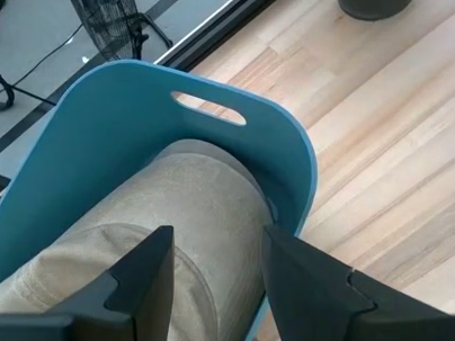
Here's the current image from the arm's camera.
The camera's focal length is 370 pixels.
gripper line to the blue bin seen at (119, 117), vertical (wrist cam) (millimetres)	up: 5
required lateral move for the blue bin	left
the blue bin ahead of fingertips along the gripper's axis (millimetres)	187
